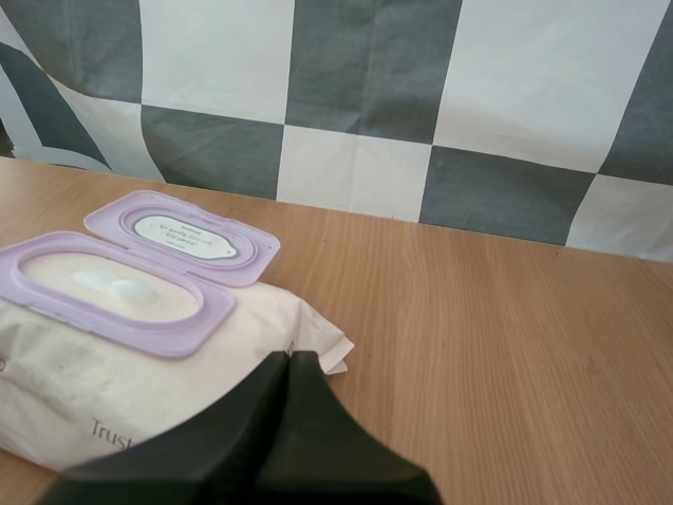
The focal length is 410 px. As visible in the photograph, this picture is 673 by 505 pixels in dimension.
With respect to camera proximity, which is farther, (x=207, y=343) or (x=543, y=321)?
(x=543, y=321)

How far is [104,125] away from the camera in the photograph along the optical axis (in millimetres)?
455

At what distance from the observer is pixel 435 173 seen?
42.1 cm

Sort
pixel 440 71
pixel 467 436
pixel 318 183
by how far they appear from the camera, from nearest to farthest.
1. pixel 467 436
2. pixel 440 71
3. pixel 318 183

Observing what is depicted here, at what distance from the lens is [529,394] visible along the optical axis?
262mm

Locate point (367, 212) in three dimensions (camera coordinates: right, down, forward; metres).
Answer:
(0.033, -0.042, 0.441)

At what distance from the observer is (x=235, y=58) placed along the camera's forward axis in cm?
41.2

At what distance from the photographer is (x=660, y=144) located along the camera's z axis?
357 mm

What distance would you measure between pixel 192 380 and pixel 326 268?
201 mm

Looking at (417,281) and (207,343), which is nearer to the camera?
(207,343)

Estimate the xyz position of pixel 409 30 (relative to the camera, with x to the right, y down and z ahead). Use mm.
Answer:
(67, -204, 375)

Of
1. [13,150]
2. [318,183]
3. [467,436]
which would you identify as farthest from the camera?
[13,150]

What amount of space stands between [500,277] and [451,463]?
195mm

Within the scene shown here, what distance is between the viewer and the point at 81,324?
17.3 cm

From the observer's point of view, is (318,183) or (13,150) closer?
(318,183)

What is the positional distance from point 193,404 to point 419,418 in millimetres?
139

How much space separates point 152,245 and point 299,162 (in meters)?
0.23

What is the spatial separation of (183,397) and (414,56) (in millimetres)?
354

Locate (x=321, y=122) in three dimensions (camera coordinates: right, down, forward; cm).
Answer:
(-1.5, -13.4, 42.2)

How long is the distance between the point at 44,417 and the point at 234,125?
13.17 inches

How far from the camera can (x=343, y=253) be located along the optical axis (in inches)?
14.82

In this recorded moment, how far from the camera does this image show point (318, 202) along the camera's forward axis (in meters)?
0.44

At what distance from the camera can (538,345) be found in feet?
0.98
